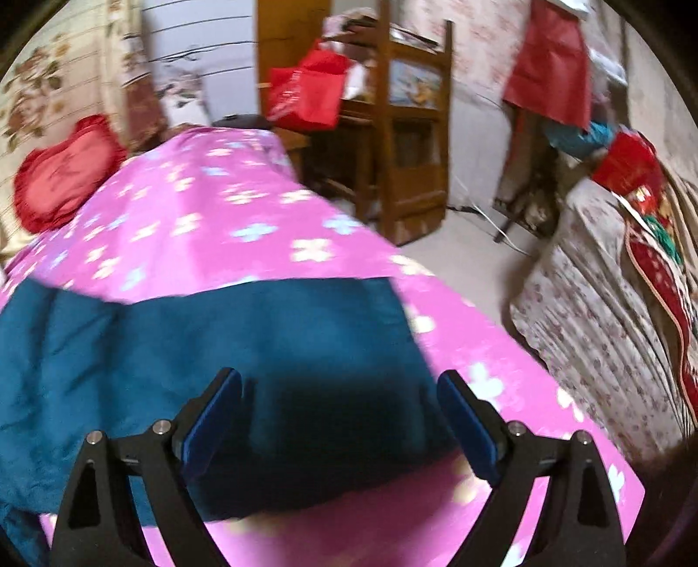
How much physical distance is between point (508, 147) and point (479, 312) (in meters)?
1.151

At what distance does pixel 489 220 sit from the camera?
1047 millimetres

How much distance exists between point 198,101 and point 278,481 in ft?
3.499

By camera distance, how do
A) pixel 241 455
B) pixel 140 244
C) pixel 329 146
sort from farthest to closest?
pixel 329 146, pixel 140 244, pixel 241 455

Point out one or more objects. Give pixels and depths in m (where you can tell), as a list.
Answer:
- red cloth [552,66]
- brown wooden shelf [406,131]: 0.738 m
- red bag [308,94]: 0.632 m

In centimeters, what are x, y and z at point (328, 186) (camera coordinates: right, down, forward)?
(-3.2, -42.4, 96.2)

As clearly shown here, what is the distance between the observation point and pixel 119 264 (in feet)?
0.805

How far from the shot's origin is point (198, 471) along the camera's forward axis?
63mm

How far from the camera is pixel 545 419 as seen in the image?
0.428 ft

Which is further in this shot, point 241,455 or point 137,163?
point 137,163

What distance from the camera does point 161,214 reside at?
1.000 ft

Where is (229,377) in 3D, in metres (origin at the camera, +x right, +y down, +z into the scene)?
(-0.043, 0.032, 0.098)

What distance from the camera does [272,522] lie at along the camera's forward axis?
0.103m

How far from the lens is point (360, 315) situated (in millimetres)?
169

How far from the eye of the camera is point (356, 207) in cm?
94.3

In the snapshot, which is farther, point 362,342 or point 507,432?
point 362,342

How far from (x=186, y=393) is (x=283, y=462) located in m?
0.071

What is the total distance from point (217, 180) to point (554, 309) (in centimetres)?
78.3
